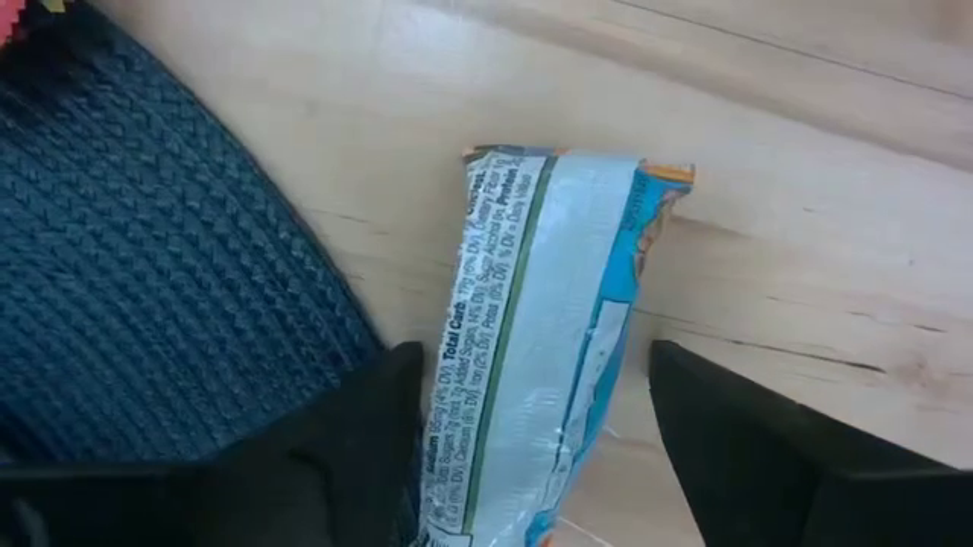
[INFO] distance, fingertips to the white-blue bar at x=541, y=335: 2.5 cm
